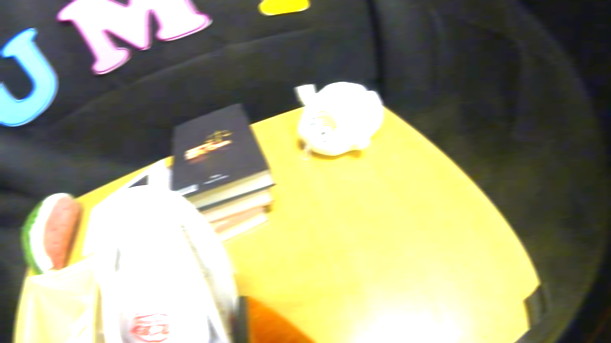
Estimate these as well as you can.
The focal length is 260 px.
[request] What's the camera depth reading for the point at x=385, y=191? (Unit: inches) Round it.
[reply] roughly 18 in
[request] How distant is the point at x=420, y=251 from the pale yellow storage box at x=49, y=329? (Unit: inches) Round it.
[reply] roughly 24 in
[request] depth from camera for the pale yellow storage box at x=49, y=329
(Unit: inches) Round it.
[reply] roughly 7 in
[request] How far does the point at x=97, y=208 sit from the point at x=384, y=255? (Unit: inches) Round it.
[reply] roughly 25 in
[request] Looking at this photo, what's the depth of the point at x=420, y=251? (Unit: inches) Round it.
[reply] roughly 14 in
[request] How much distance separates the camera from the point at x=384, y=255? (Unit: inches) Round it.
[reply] roughly 14 in
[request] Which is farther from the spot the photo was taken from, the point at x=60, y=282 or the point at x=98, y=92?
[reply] the point at x=98, y=92
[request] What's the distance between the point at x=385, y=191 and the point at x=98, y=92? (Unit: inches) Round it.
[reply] roughly 30 in
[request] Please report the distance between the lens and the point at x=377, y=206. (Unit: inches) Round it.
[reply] roughly 17 in
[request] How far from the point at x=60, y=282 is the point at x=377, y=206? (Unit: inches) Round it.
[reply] roughly 21 in
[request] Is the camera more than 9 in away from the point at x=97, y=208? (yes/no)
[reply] yes
